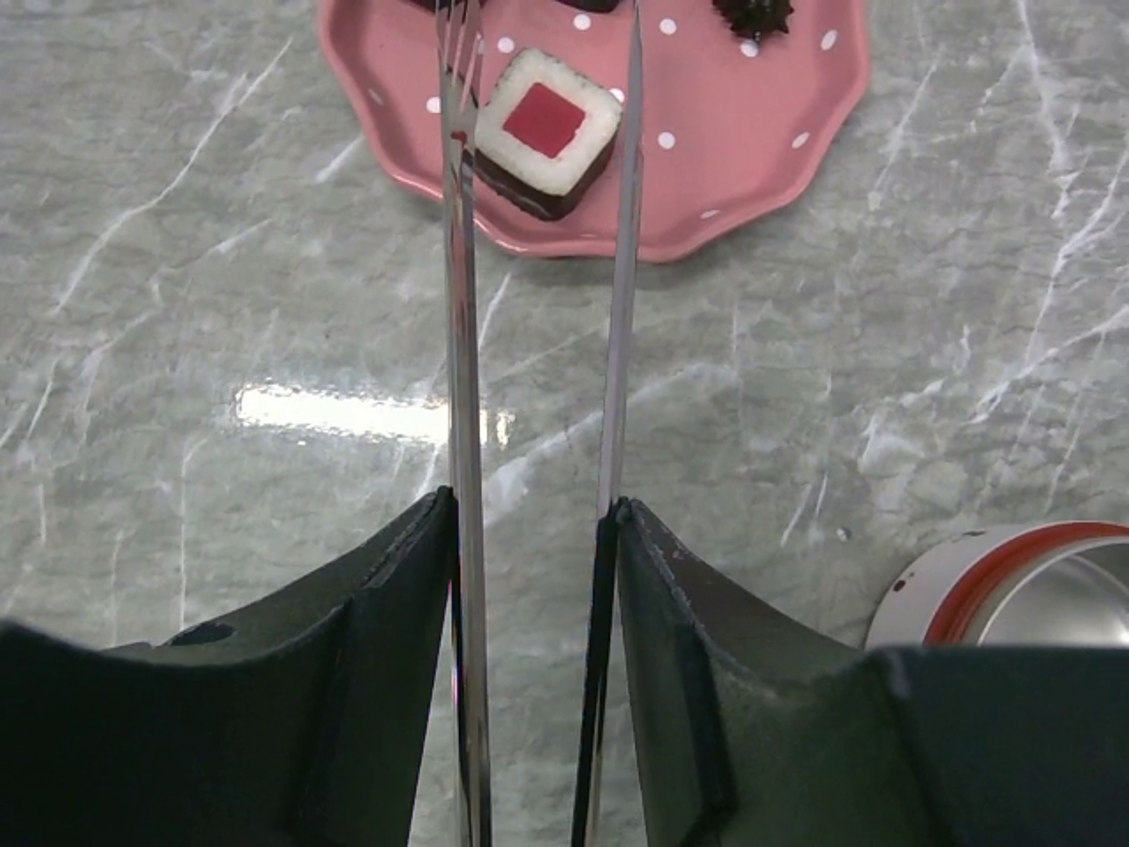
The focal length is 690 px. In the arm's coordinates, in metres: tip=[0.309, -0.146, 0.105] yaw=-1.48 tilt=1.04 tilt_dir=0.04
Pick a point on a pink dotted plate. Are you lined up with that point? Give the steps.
Pink dotted plate: at (743, 119)
Going straight down, the gripper lands at: (521, 519)
Error right in the image ≈ 0.078 m
Error up in the image ≈ 0.148 m
Image right, in the arm's axes = (cos(yaw), sin(yaw)) = (cos(-1.48), sin(-1.48)) = (0.091, -0.996)
Image up, in the arm's axes = (-sin(yaw), cos(yaw)) = (0.996, 0.091)
Move = error right × image right + error up × image up = 0.078 × (0.091, -0.996) + 0.148 × (0.996, 0.091) = (0.155, -0.064) m
Target = tip + move = (0.309, -0.146) + (0.155, -0.064) = (0.464, -0.210) m
Length of the move = √(0.155² + (-0.064)²) = 0.168 m
Lined up (within 0.02 m)? 0.168 ≥ 0.02, so no
